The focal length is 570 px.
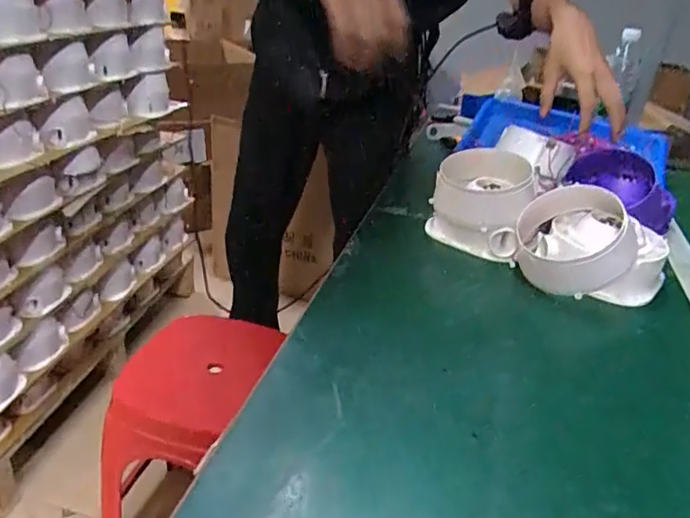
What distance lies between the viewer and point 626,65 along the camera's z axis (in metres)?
1.12

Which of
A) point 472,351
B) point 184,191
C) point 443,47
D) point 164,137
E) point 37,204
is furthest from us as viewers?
point 184,191

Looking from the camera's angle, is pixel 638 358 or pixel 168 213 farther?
pixel 168 213

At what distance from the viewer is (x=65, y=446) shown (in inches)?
49.75

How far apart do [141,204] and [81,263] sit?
0.26 m

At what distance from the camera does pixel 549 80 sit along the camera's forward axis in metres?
0.77

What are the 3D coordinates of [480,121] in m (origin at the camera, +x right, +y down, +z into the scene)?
(0.245, -0.247, 1.028)

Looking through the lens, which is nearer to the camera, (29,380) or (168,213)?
(29,380)

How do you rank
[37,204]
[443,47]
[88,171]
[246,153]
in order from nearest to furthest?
[443,47]
[246,153]
[37,204]
[88,171]

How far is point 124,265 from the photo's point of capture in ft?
4.89

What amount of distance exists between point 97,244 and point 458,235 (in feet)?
3.29

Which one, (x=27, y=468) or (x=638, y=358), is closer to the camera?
(x=638, y=358)

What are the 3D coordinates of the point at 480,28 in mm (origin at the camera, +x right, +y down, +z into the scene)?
(222, -378, 935)

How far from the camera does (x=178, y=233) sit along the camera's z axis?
5.621ft

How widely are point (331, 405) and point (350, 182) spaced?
74.3cm

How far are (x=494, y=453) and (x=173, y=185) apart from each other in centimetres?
137.9

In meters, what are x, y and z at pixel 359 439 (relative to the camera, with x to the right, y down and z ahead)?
(0.011, 0.132, 0.418)

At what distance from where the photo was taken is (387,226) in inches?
30.08

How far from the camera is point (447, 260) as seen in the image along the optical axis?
69.0cm

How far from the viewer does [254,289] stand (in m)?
1.35

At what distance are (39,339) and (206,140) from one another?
1043mm

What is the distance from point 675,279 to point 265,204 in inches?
30.44

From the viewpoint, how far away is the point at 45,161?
1.21 meters
